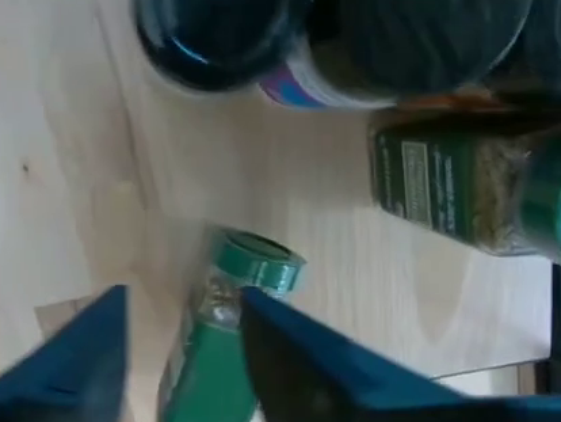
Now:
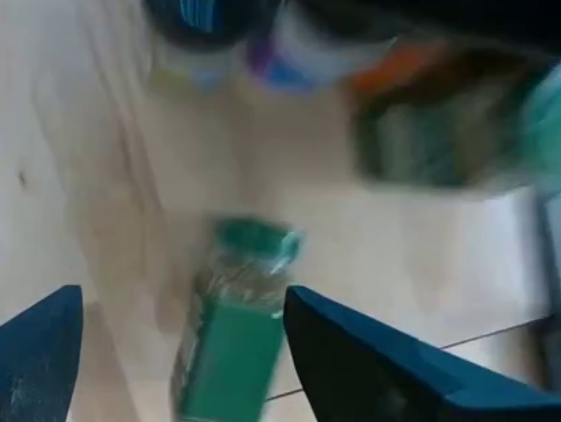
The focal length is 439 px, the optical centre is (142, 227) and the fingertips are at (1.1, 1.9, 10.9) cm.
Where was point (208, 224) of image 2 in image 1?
[208, 232]
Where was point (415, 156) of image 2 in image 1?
[428, 200]
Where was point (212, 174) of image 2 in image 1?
[219, 180]
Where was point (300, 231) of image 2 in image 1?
[301, 258]
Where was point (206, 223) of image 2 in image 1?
[207, 231]
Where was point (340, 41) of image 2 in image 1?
[352, 88]
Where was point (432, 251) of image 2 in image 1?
[442, 285]
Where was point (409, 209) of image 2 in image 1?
[422, 240]
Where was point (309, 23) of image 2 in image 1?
[315, 69]
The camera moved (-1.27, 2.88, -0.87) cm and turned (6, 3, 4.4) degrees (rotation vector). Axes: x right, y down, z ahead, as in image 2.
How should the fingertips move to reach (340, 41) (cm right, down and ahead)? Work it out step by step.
Match in image 1: (352, 88)
Lens distortion: small
Without the rotation = (352, 88) rotated by (-6, -3, -4.4) degrees = (310, 126)
Shift in y = 126 − 41 = 85 px
Pixels from centre = 126 − 227 = -101 px
Depth = (focal length × move down − pixels from centre × move ahead) ÷ shift = (439 × 2.88 − (-101) × (-0.87)) ÷ 85 = (1264.32 − 87.87) ÷ 85 = 1176.45 ÷ 85 = 13.8 cm
Right of the camera = (x − centre x) × depth ÷ focal length = (340 − 142) × 13.8 ÷ 439 = 6.2 cm
Down from the camera = (y − centre y) × depth ÷ focal length = (41 − 227) × 13.8 ÷ 439 = -5.8 cm
From the fingertips = (right, down, depth) − fingertips = (6.2, -5.8, 13.8) − (1.1, 1.9, 10.9) = (5.1, -7.7, 2.9) cm
Is that point where the fingertips would close? no
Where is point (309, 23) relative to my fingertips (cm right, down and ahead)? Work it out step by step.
Match in image 1: (315, 69)
Lens distortion: small
Without the rotation = (315, 69) rotated by (-6, -3, -4.4) degrees = (274, 110)
Shift in y = 110 − 23 = 87 px
Pixels from centre = 110 − 227 = -117 px
Depth = (focal length × move down − pixels from centre × move ahead) ÷ shift = (439 × 2.88 − (-117) × (-0.87)) ÷ 87 = (1264.32 − 101.79) ÷ 87 = 1162.53 ÷ 87 = 13.4 cm
Right of the camera = (x − centre x) × depth ÷ focal length = (309 − 142) × 13.4 ÷ 439 = 5.1 cm
Down from the camera = (y − centre y) × depth ÷ focal length = (23 − 227) × 13.4 ÷ 439 = -6.2 cm
From the fingertips = (right, down, depth) − fingertips = (5.1, -6.2, 13.4) − (1.1, 1.9, 10.9) = (4.0, -8.1, 2.5) cm
Is that point where the fingertips would close? no
